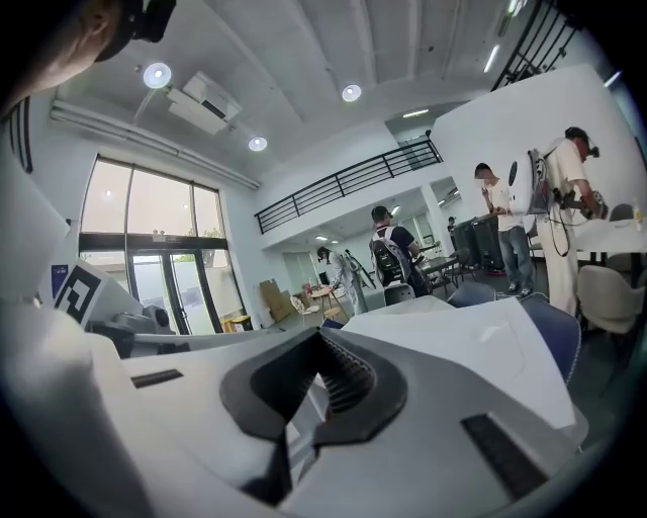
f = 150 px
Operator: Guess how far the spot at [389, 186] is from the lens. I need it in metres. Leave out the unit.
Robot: 3.279
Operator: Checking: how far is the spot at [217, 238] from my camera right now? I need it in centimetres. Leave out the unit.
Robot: 353.2
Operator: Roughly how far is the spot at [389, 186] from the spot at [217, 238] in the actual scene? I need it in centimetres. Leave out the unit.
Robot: 448.8
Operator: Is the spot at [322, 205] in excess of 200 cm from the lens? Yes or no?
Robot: yes
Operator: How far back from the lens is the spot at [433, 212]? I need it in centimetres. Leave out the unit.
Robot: 299.8
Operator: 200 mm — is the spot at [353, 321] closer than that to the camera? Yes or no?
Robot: no
